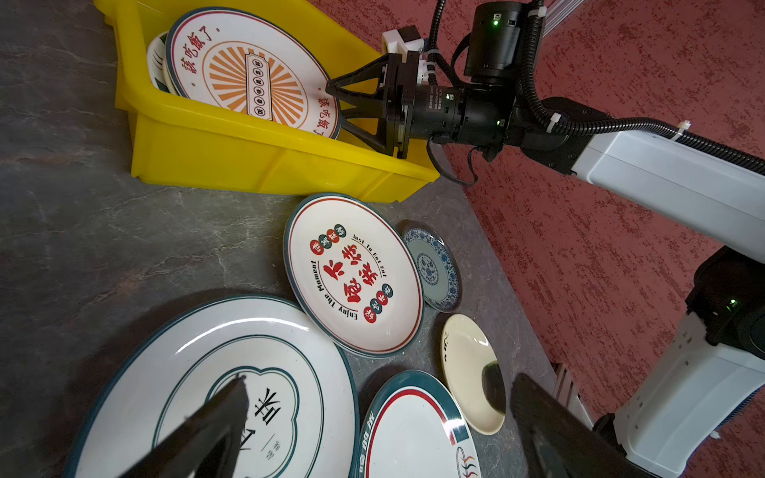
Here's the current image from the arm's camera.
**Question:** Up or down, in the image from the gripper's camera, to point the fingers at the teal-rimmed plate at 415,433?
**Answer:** down

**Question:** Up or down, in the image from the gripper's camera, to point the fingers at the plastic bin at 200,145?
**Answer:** up

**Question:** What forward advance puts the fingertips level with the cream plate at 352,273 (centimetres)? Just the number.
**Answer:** 21.5

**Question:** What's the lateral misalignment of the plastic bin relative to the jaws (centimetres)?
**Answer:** left 13.3

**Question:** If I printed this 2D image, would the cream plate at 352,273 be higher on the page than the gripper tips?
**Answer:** yes

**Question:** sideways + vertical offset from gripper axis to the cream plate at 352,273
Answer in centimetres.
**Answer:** left 3.1, down 9.6

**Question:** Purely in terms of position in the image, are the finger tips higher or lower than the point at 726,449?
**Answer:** higher

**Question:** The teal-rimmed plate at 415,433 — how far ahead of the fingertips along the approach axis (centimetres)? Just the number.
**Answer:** 11.2

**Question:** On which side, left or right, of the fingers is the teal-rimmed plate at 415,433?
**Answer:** right

